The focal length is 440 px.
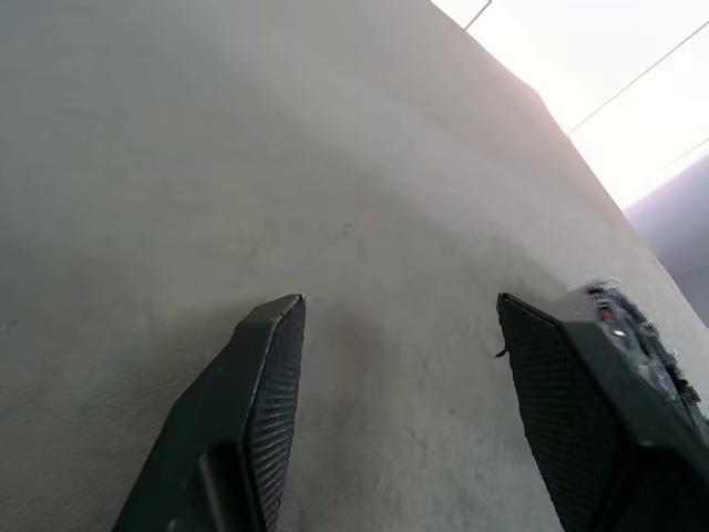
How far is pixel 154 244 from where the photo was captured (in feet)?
0.34

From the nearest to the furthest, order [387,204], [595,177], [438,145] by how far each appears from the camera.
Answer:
[387,204] < [438,145] < [595,177]

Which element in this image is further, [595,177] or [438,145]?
[595,177]

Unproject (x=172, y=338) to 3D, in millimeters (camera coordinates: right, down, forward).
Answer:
(-38, 15, 92)

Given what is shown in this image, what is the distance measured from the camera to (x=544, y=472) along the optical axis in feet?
0.27

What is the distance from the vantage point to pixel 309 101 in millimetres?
189

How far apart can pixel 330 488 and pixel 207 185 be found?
8.5 centimetres

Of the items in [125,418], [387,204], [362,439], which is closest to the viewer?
[125,418]

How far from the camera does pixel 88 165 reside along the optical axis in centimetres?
10.3

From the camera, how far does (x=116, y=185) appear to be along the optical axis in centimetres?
10.5

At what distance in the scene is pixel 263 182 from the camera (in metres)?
0.14

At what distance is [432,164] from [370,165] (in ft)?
0.20

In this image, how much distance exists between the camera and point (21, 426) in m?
0.07

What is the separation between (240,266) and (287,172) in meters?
0.05

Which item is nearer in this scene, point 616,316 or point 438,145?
point 616,316

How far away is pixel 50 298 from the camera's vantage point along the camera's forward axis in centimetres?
8.3

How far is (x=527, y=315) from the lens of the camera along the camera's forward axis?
9.2cm

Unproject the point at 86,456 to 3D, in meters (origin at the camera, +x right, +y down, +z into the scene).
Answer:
(-0.044, 0.031, 0.073)

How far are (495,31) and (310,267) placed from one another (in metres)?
0.78

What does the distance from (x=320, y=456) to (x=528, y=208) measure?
0.26 meters

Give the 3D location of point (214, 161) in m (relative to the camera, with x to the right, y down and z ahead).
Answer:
(-0.041, -0.032, 0.130)

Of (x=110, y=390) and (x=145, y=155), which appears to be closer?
(x=110, y=390)

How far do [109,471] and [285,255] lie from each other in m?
0.07
